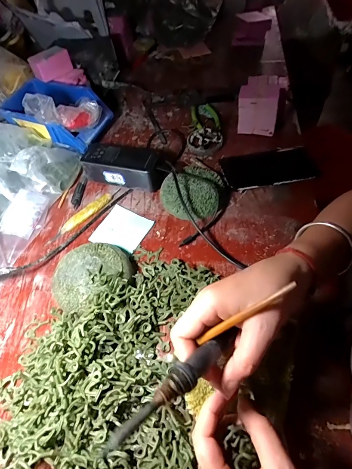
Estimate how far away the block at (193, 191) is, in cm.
49.2
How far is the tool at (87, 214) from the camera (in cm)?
48.7
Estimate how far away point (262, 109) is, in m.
0.528
